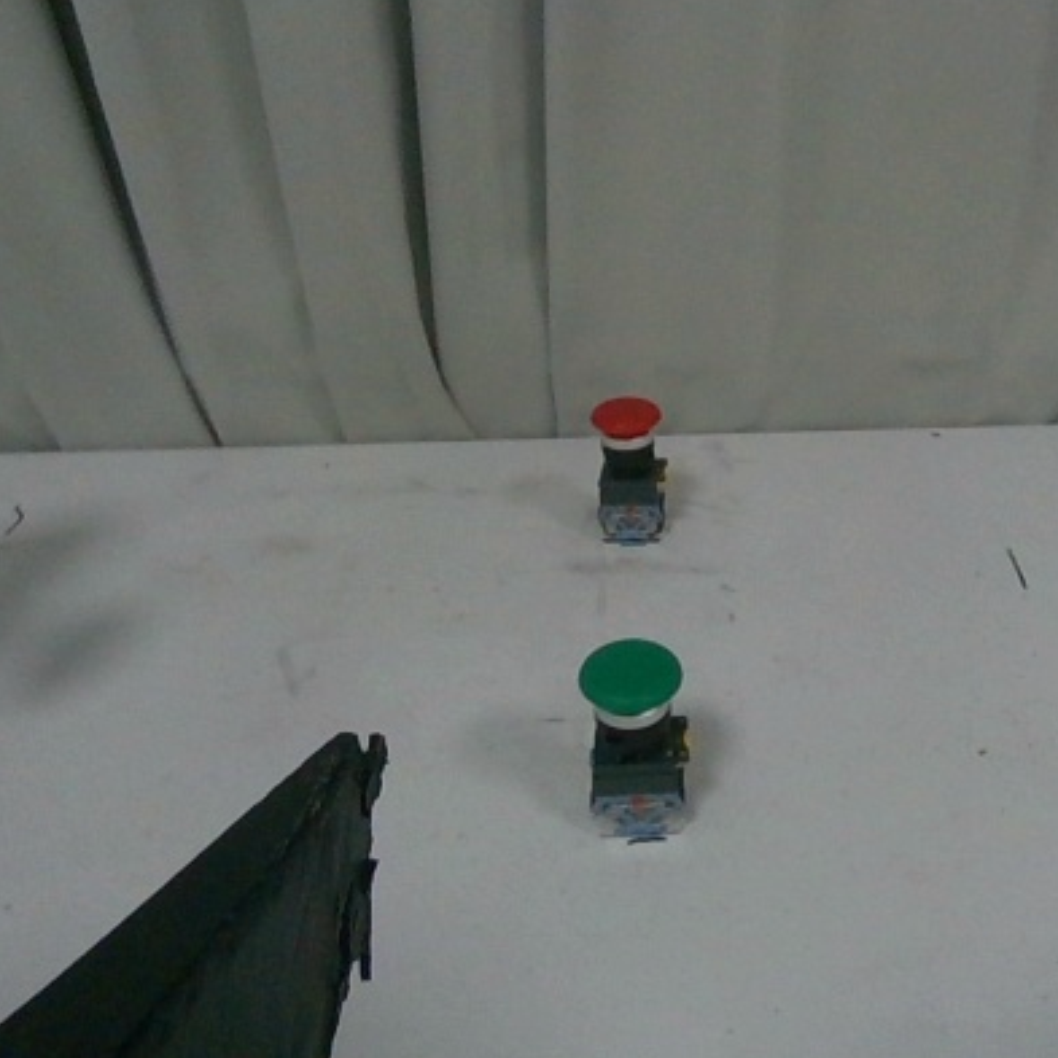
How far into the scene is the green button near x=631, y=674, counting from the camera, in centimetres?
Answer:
39.2 cm
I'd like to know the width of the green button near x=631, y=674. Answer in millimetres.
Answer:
35 mm
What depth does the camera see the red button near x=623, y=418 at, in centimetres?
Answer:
57.8 cm
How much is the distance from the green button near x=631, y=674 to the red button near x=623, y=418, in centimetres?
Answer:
21.6 cm
